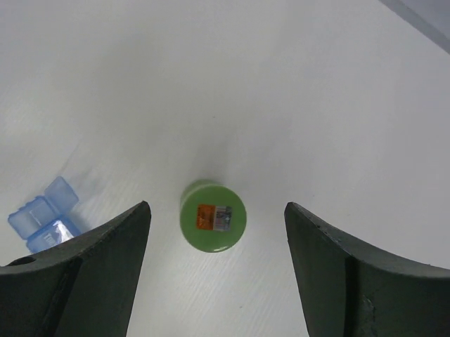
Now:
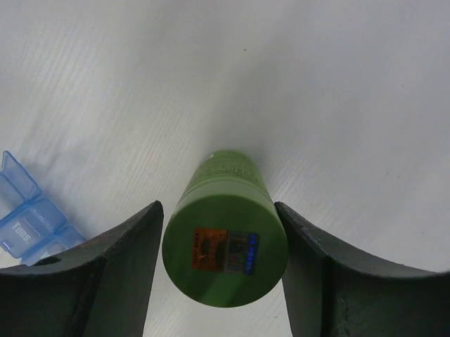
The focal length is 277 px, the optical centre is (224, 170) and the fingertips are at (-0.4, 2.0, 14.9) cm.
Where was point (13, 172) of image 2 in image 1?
[57, 192]
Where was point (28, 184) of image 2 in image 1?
[69, 200]
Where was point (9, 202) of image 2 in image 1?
[37, 220]
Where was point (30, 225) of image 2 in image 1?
[59, 235]
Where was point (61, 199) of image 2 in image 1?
[79, 219]
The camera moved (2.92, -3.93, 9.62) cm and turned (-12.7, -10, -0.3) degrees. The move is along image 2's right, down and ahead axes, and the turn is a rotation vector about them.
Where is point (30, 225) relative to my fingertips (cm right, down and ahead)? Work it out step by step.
Same point in image 1: (59, 235)
Lens distortion: small
Without the rotation = (59, 235) rotated by (12.7, 10, 0.3) degrees = (122, 169)
Disparity in x = 122 − 30 = 92 px
Pixels from centre = 122 − 224 = -102 px
Depth = (focal length × move right − pixels from centre × move ahead) / disparity = (277 × 2.92 − (-102) × 9.62) / 92 = (808.84 − (-981.24)) / 92 = 1790.08 / 92 = 19.5 cm
Right of the camera ≈ -13.9 cm
Down from the camera ≈ 3.9 cm
Offset = (right, down, depth) − fingertips = (-13.9, 3.9, 19.5) − (-0.4, 2.0, 14.9) = (-13.5, 1.9, 4.6) cm
Is that point where the fingertips would close? no
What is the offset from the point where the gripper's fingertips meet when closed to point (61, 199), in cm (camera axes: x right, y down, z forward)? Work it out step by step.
Same point in image 1: (79, 219)
Lens distortion: small
Without the rotation = (79, 219) rotated by (12.7, 10, 0.3) degrees = (137, 155)
Disparity in x = 137 − 61 = 76 px
Pixels from centre = 137 − 224 = -87 px
Depth = (focal length × move right − pixels from centre × move ahead) / disparity = (277 × 2.92 − (-87) × 9.62) / 76 = (808.84 − (-836.94)) / 76 = 1645.78 / 76 = 21.7 cm
Right of the camera ≈ -13.0 cm
Down from the camera ≈ 2.2 cm
Offset = (right, down, depth) − fingertips = (-13.0, 2.2, 21.7) − (-0.4, 2.0, 14.9) = (-12.6, 0.2, 6.8) cm
Is that point where the fingertips would close? no
